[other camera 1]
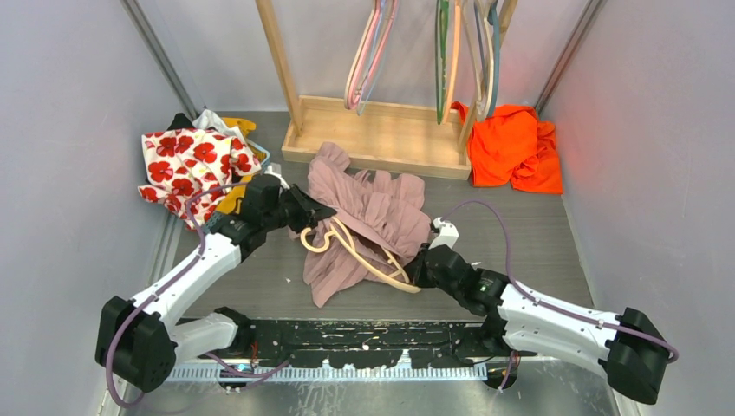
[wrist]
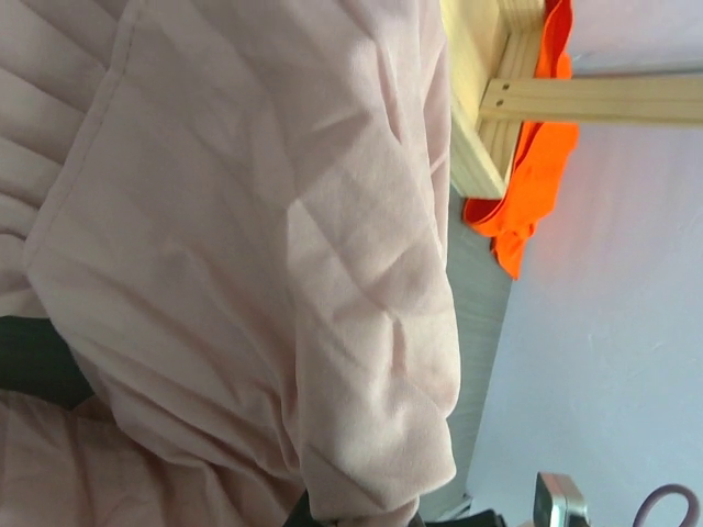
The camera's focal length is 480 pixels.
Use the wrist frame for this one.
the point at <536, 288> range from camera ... 781 millimetres
